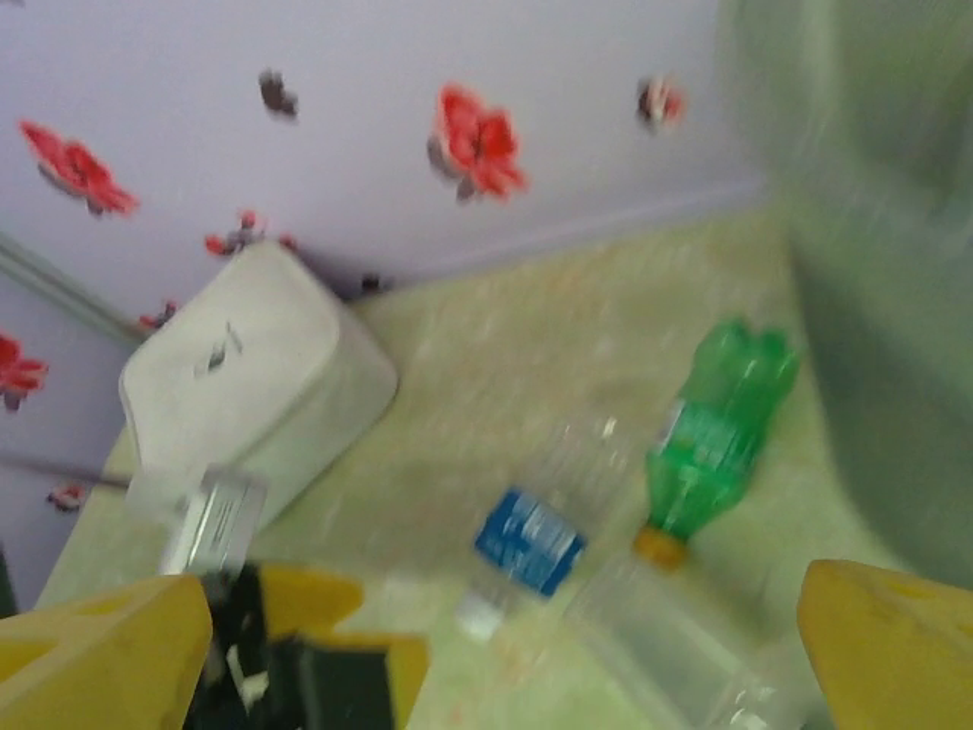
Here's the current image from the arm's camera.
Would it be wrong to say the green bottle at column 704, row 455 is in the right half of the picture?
No.

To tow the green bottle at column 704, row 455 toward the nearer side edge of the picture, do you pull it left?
No.

